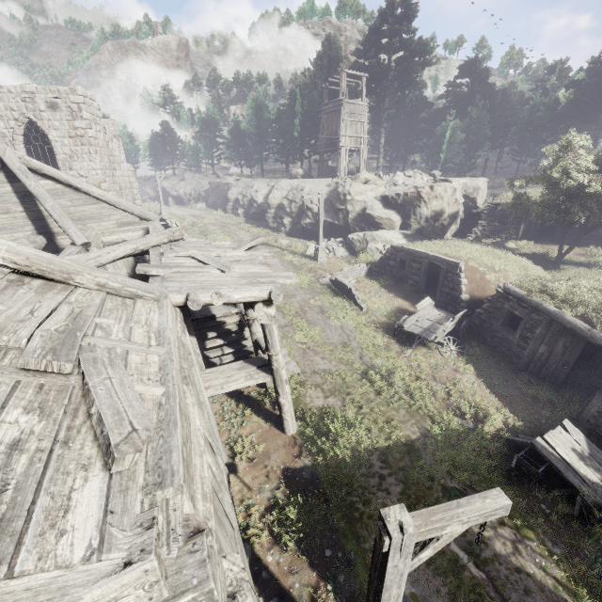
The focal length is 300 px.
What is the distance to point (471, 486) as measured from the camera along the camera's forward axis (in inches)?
314

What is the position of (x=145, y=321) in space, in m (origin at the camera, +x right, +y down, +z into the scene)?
(-2.58, 0.34, 5.00)

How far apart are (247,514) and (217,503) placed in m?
3.85

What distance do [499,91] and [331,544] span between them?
4605 centimetres

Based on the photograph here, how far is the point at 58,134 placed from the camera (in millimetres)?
16922

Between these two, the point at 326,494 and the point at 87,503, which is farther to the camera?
the point at 326,494

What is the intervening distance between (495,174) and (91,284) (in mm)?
63089

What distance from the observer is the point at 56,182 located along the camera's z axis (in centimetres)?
1171

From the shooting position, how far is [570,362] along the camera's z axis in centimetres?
1093

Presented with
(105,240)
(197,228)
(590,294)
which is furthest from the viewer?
(197,228)

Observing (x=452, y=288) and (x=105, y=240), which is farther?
(x=452, y=288)

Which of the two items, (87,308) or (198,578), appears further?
(87,308)

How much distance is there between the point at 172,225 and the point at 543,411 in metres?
23.0

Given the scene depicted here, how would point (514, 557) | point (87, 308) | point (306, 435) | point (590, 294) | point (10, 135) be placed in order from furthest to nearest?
1. point (10, 135)
2. point (590, 294)
3. point (306, 435)
4. point (514, 557)
5. point (87, 308)

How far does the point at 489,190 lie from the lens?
39750mm

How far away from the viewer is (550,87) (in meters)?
53.6

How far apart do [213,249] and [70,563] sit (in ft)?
28.3

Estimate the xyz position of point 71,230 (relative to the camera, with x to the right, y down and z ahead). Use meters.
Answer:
(-7.77, -2.37, 10.17)

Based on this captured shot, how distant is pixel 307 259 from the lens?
2267 cm

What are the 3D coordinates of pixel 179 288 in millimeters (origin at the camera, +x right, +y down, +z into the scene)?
(-2646, -276, 6539)

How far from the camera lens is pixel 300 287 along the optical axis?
1808cm

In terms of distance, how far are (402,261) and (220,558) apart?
60.0 feet

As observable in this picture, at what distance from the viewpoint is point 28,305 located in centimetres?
404
